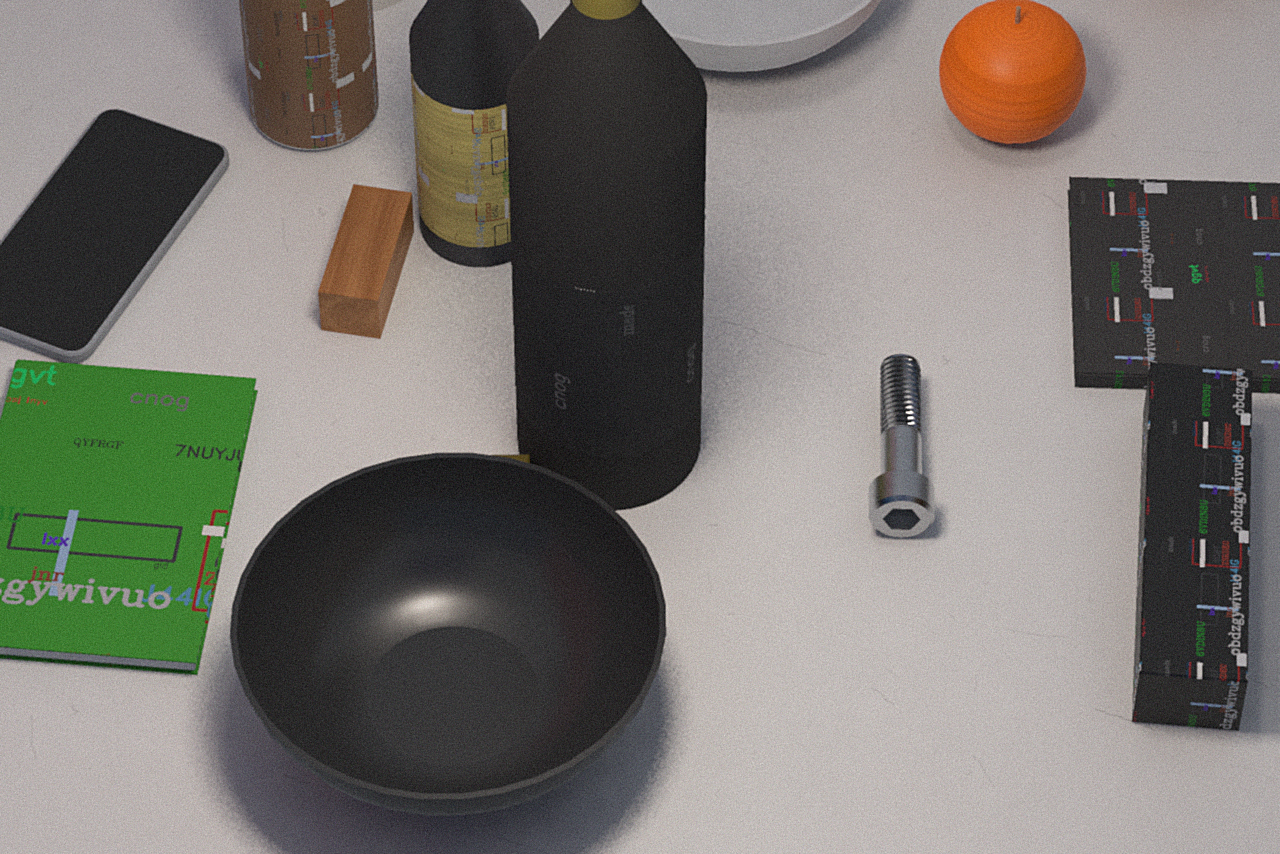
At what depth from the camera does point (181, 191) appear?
6.957ft

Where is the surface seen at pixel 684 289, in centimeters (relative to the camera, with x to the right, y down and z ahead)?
(2.0, -6.2, 190.4)

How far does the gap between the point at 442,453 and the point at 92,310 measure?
0.746ft

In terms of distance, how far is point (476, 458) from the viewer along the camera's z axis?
6.371 ft

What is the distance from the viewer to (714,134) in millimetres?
2158

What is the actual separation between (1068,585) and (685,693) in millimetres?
189

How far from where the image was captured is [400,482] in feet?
6.39

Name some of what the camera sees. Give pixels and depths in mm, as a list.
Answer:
- bolt (901,454): 1989 mm
- block (366,261): 2063 mm

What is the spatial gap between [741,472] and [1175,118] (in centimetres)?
32.5

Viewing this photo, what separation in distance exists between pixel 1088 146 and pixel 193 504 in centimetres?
50.0

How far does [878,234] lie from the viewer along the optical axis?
2.11 m

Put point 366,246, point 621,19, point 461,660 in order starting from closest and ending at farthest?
point 621,19
point 461,660
point 366,246

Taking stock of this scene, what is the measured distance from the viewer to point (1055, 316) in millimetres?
2078

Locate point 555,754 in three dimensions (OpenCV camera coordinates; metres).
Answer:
(-0.038, 0.146, 1.895)

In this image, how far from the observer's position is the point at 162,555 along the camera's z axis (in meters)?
1.97

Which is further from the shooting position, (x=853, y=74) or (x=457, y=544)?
(x=853, y=74)

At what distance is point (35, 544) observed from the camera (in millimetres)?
1973

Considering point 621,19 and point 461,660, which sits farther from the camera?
point 461,660
